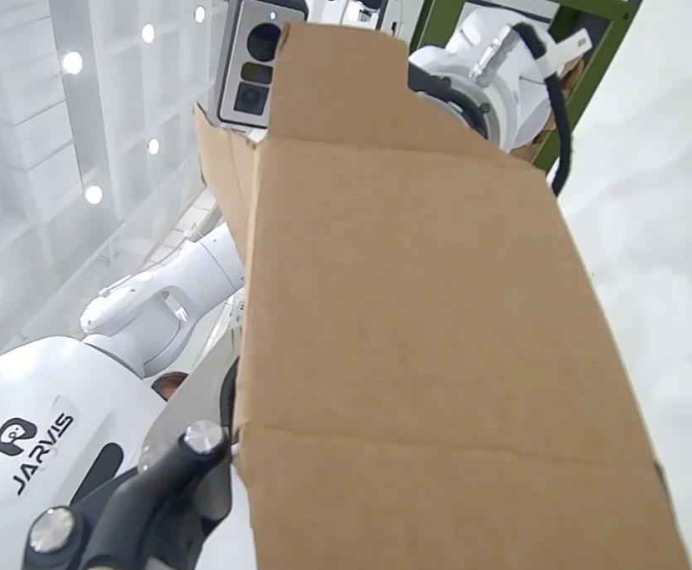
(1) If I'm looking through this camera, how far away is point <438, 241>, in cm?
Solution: Its depth is about 8.9 cm.
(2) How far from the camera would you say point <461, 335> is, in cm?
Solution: It's roughly 7.4 cm from the lens.
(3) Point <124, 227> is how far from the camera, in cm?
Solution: Roughly 565.8 cm from the viewpoint.
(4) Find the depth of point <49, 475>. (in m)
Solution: Maybe 0.262 m.
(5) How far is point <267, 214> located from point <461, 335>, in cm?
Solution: Straight line: 4.4 cm.
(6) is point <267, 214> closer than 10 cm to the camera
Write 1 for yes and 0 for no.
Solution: 1
